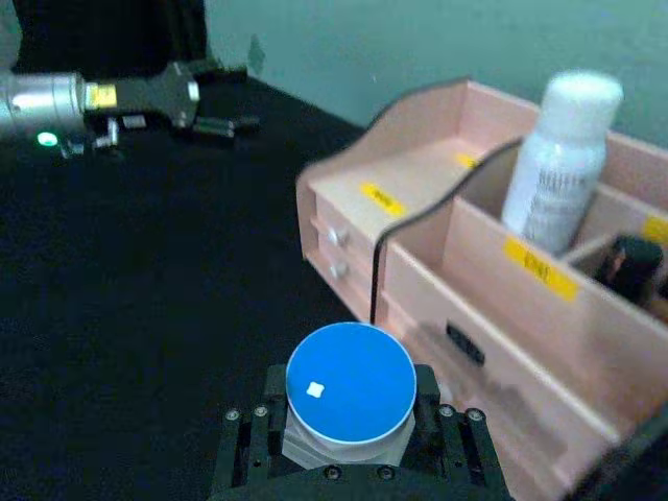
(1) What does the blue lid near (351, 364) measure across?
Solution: Roughly 1.8 inches
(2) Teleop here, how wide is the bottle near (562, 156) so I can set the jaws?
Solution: Roughly 1.7 inches
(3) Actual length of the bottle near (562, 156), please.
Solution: Roughly 3.8 inches
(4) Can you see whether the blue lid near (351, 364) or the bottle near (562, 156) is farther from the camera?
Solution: The bottle
